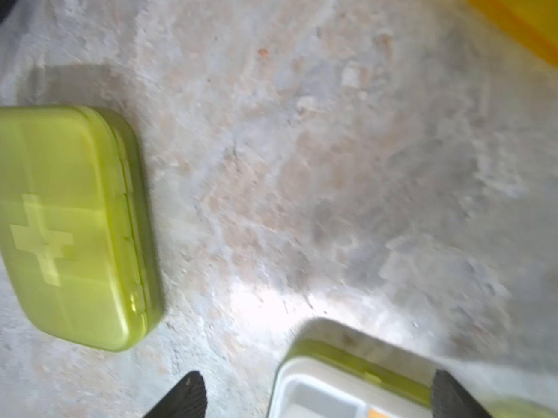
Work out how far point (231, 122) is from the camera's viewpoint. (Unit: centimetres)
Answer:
11.2 cm.
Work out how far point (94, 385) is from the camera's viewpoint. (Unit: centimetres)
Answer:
18.9 cm.
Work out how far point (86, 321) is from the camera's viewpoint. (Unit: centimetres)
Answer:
13.8 cm.
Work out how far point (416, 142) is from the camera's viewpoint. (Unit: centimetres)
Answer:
8.7 cm.
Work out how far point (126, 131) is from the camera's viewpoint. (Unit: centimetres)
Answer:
12.7 cm.
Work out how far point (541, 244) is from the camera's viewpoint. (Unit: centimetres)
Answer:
7.8 cm.
